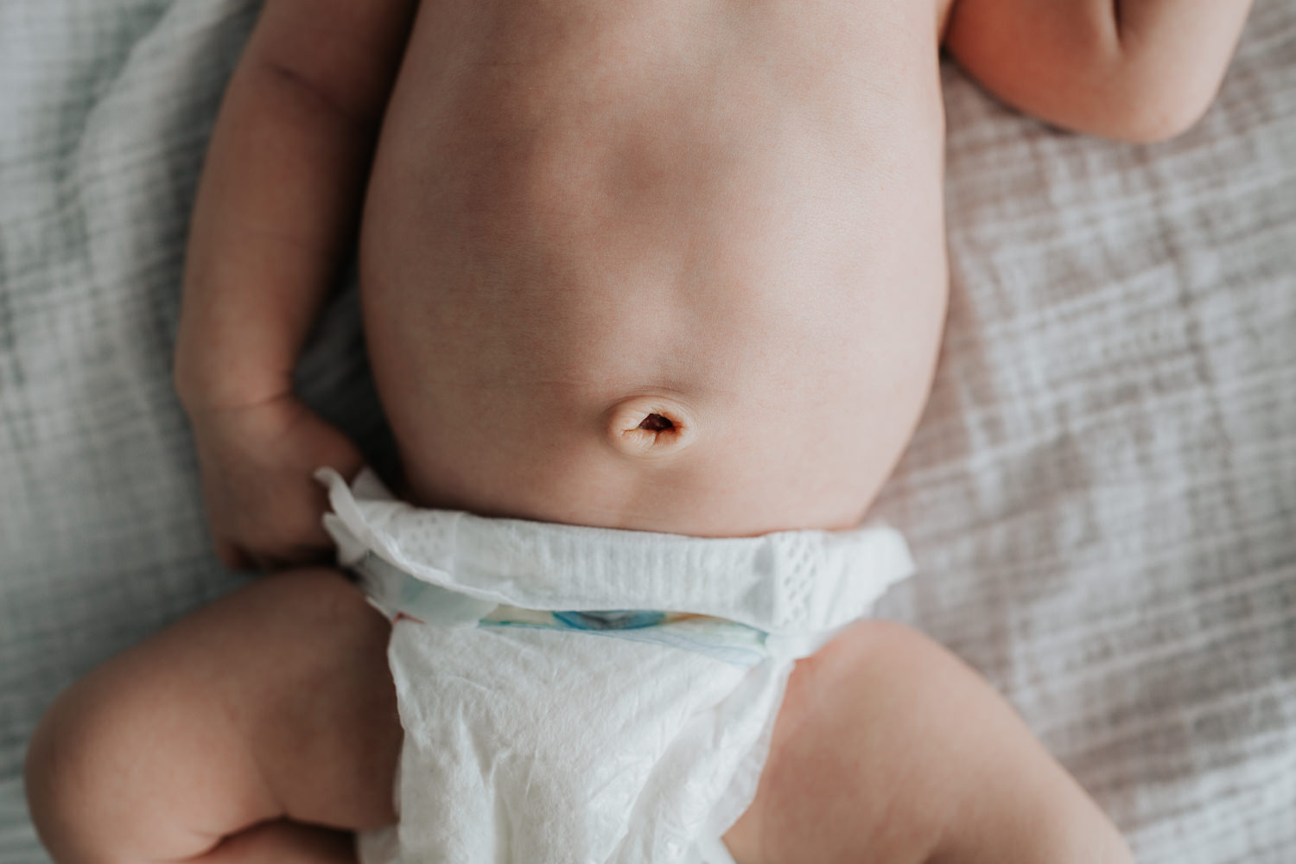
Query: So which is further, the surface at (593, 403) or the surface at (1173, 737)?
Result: The farther one is the surface at (1173, 737).
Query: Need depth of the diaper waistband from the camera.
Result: About 28.6 centimeters.
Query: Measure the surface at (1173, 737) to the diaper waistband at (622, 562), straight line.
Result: Estimated: 14.8 centimeters.
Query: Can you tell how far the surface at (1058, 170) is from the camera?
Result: About 33.7 centimeters from the camera.
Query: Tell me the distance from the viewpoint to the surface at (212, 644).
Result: Its depth is about 29.6 centimeters.
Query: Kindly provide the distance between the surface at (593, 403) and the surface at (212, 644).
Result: I'd say 10.3 centimeters.
